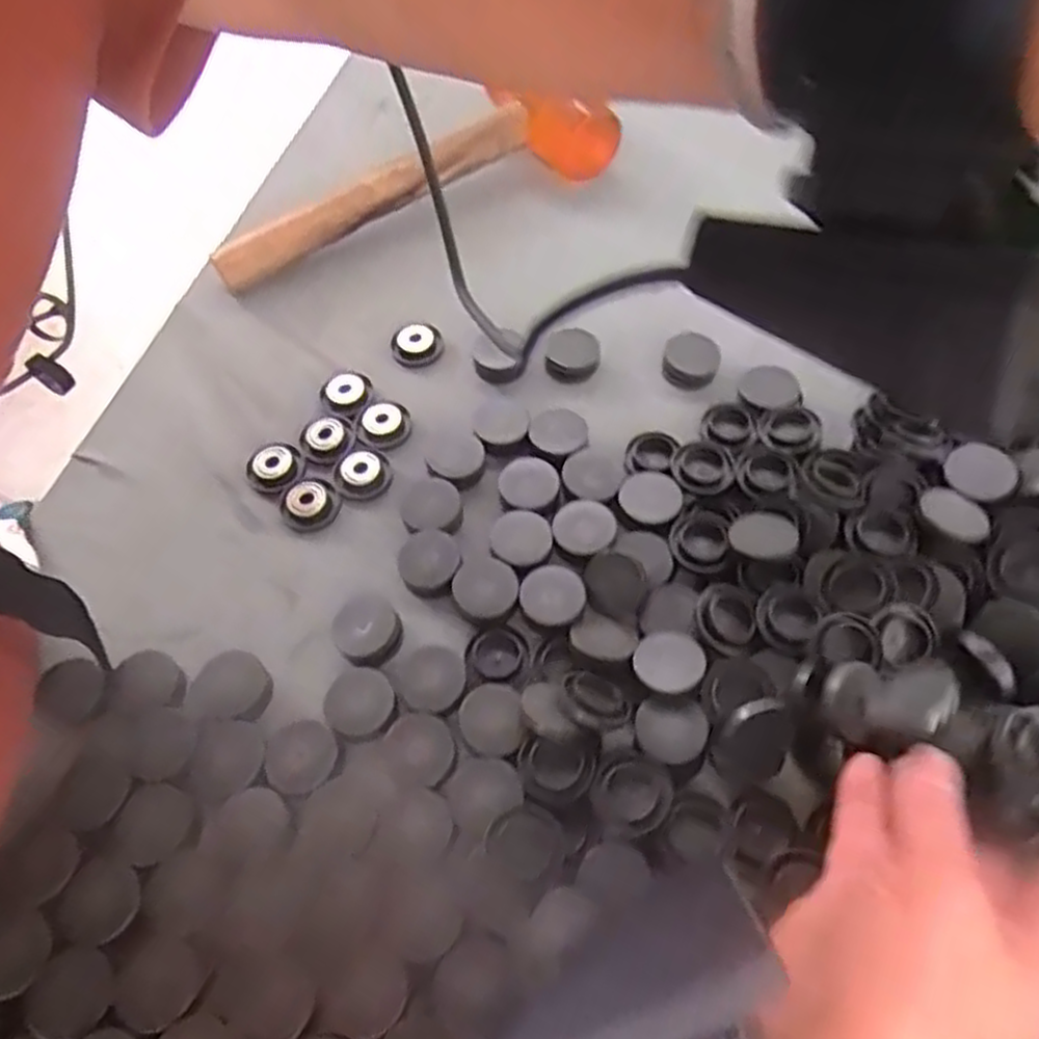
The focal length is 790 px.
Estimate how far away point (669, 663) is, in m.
0.37
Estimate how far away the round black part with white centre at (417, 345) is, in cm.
49.2
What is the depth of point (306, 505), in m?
0.43
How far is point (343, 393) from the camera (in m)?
0.47
